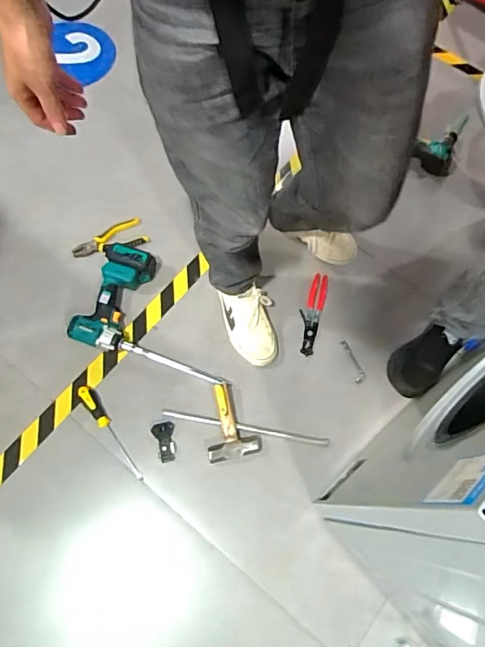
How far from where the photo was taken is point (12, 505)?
3.195ft

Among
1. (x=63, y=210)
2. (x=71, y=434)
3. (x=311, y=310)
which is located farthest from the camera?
(x=63, y=210)

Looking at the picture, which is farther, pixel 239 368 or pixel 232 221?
pixel 239 368

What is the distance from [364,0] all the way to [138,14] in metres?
0.233

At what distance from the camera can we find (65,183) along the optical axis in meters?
1.325

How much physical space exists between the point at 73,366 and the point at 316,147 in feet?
2.408

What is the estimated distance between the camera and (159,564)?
38.49 inches

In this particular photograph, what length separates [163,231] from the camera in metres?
1.346

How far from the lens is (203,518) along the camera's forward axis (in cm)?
95.4

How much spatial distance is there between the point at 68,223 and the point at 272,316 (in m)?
0.632

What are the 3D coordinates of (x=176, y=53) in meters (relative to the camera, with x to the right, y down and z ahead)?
(-0.069, -0.283, 0.487)

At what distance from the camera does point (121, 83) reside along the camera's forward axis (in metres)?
1.427

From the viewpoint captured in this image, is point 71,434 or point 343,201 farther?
point 71,434

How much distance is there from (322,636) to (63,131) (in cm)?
97.9

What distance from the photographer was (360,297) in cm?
119.7

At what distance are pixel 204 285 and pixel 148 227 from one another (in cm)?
31.4

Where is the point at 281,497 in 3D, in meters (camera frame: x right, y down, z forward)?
(0.082, 0.369, 0.981)

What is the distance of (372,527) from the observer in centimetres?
94.5

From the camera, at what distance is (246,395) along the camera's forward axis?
3.499ft

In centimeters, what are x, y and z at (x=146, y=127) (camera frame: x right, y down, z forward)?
(-29.1, -59.7, 140.6)

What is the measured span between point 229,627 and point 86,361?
64.3cm

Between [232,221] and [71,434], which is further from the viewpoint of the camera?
[71,434]

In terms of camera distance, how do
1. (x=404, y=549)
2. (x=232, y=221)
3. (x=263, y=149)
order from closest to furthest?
1. (x=263, y=149)
2. (x=232, y=221)
3. (x=404, y=549)
